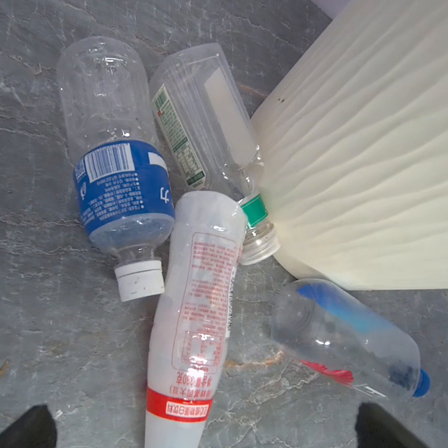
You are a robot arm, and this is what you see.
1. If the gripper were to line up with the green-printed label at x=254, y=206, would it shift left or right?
right
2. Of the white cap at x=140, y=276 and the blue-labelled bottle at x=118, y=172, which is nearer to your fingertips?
the white cap
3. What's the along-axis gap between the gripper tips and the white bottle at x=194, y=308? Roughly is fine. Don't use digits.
ten centimetres
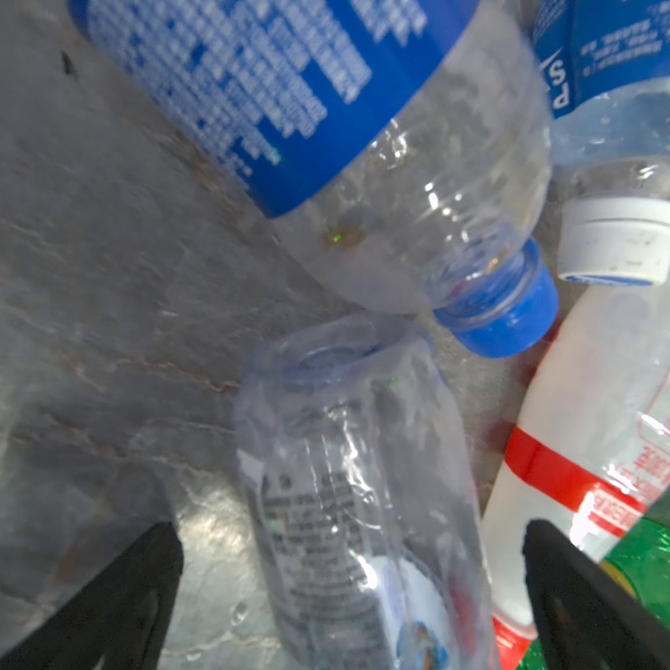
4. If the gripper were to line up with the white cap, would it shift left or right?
right
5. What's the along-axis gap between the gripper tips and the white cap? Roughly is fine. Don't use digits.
five centimetres
